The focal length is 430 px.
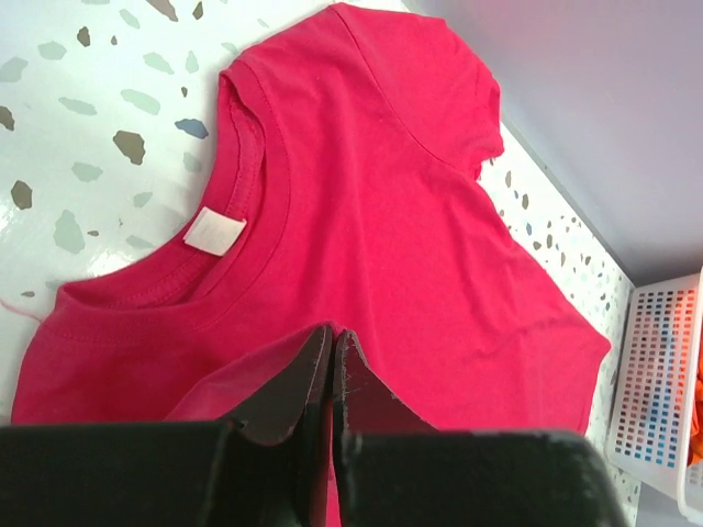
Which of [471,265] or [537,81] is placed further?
[537,81]

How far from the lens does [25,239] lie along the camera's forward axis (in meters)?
0.209

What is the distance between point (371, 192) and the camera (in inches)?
13.74

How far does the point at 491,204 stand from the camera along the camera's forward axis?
1.368 ft

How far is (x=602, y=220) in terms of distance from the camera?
25.04 inches

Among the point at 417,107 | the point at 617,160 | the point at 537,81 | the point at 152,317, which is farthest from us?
the point at 617,160

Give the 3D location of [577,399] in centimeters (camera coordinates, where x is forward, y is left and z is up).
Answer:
(56.9, -29.3, -17.7)

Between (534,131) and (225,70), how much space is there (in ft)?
1.300

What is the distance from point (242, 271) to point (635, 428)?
1.997ft

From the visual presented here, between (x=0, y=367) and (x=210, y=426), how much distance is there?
23.5 cm

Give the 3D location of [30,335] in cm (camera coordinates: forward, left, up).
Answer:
(21.0, 16.3, -3.4)

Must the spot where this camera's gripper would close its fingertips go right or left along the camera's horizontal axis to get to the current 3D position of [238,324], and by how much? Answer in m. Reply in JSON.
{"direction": "left", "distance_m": 0.068}

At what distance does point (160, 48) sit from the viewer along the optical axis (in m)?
0.250

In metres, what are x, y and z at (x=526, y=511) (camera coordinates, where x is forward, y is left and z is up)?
(0.030, -0.012, -0.017)

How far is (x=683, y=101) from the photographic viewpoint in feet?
1.340

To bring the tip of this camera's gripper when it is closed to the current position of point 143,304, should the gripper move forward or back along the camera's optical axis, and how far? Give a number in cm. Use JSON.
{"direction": "forward", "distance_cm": 8.8}

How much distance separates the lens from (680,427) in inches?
21.57

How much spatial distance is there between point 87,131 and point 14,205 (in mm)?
52

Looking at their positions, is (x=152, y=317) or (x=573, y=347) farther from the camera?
(x=573, y=347)

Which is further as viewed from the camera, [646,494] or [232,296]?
[646,494]

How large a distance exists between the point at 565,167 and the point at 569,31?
0.211 meters

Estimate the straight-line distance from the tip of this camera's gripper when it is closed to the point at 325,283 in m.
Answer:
0.166

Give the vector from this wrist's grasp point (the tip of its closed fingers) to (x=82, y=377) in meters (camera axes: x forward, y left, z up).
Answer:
(0.065, 0.131, -0.031)

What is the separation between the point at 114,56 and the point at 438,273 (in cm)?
29.2

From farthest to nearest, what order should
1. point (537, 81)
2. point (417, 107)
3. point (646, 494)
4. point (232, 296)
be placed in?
point (646, 494)
point (537, 81)
point (417, 107)
point (232, 296)

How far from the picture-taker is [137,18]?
0.243 m

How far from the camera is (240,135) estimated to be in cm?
26.4
